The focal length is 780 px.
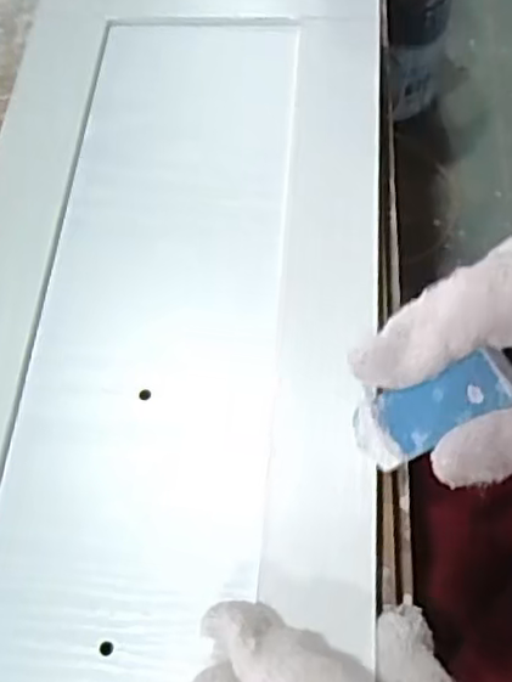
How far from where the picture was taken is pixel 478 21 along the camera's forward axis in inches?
61.16

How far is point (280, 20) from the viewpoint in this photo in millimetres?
401

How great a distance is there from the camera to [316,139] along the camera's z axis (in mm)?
391

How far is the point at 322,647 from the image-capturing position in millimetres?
251

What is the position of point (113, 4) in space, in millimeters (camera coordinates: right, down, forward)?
(-74, -174, 413)

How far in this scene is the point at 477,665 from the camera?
33.1 centimetres

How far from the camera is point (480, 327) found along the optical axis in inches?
9.28

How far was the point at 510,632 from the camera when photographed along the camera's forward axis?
1.084 ft

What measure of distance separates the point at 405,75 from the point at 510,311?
1118mm

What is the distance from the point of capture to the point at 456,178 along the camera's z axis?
135.2 centimetres

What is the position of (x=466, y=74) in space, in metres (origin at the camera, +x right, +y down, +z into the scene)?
(0.387, -0.487, 1.457)

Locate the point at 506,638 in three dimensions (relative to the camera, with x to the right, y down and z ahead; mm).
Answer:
(107, 128, 330)

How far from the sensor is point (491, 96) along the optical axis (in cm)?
143.3
